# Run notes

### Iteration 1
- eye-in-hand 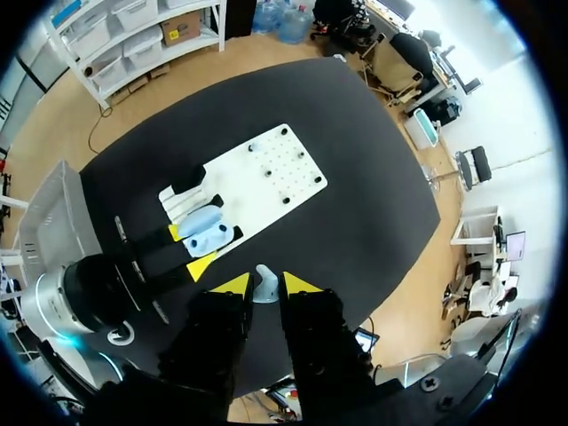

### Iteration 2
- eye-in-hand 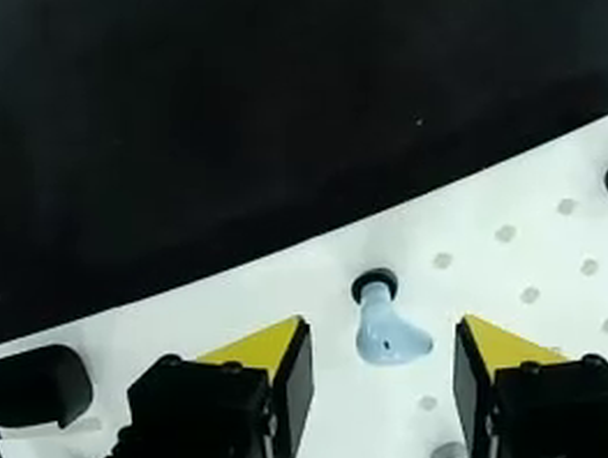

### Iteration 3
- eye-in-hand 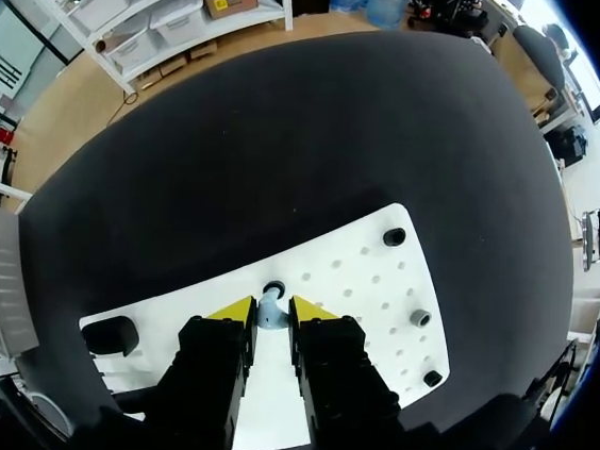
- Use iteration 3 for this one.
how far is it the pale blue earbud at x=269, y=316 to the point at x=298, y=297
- approx. 0.016 metres
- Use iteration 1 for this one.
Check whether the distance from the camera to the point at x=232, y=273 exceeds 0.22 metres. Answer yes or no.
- yes
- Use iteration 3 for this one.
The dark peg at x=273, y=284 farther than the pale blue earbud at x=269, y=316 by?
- approx. 0.024 metres
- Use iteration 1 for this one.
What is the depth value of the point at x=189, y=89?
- approx. 1.120 metres
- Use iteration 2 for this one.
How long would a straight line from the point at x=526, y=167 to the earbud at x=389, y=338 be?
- approx. 0.065 metres
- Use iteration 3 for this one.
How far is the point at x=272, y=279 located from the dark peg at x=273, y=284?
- approx. 0.009 metres
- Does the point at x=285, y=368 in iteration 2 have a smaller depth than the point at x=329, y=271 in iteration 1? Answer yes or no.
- yes
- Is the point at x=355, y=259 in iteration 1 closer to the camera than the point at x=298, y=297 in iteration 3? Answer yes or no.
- no
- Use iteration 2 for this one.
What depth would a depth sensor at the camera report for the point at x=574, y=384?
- approx. 0.079 metres
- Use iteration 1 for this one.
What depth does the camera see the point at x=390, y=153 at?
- approx. 0.436 metres
